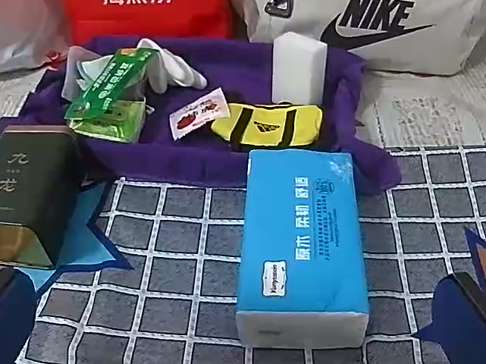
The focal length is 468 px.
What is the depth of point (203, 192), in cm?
43.4
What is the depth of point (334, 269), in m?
0.30
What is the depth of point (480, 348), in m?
0.08
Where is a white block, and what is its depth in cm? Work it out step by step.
Pixel: (299, 69)
Opposite edges: (273, 68), (325, 69)
Apparent size = sqrt((325 - 273)**2 + (69 - 68)**2) = 52 px
Real size ~ 5.7 cm
Depth = focal length * real size / apparent size = 468 * 5.7 / 52 = 51.3 cm
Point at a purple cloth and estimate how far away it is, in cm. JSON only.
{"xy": [150, 154], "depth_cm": 42.5}
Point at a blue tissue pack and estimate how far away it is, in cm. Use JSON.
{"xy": [302, 247], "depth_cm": 31.3}
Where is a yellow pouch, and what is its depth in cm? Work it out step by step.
Pixel: (268, 125)
Opposite edges: (209, 125), (320, 128)
Apparent size = sqrt((320 - 209)**2 + (128 - 125)**2) = 111 px
Real size ~ 10.8 cm
Depth = focal length * real size / apparent size = 468 * 10.8 / 111 = 45.5 cm
